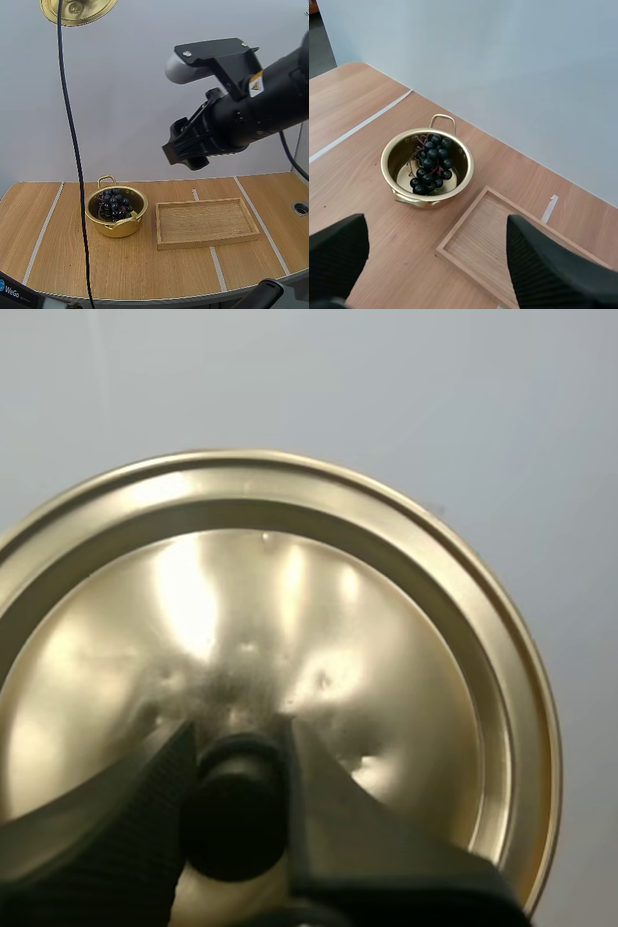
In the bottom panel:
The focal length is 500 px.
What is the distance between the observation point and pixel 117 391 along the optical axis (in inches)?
11.15

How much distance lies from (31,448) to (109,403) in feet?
0.169

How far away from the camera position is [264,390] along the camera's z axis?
0.286 metres

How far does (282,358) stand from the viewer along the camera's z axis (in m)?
0.287

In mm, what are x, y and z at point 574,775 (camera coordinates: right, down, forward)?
(214, 127, 407)

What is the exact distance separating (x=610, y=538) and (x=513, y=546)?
0.068 m

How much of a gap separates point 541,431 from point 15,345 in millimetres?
307

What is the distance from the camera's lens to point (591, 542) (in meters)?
0.325

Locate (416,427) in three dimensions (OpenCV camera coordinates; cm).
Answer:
(6.3, -11.1, 29.3)

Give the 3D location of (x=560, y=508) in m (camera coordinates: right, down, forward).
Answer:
(0.156, -0.068, 0.314)

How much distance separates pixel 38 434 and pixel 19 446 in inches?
0.53

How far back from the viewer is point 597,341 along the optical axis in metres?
0.294

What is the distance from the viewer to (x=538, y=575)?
1.088 feet

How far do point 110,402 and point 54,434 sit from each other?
3.7 cm

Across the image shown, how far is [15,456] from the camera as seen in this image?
0.280m

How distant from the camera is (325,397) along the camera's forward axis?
0.286 m

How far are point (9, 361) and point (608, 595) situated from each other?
0.403 meters

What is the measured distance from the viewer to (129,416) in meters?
0.285
